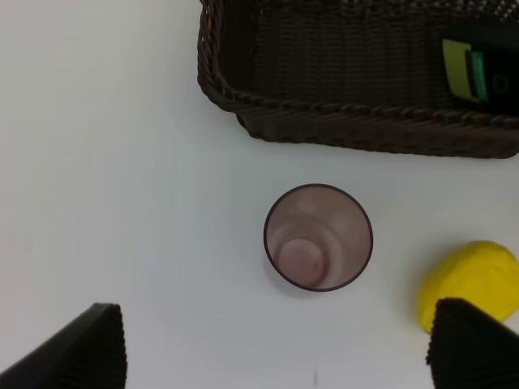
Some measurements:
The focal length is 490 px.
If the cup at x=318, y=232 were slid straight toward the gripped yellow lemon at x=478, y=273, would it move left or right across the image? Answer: right
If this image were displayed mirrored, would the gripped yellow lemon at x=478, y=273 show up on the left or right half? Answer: left
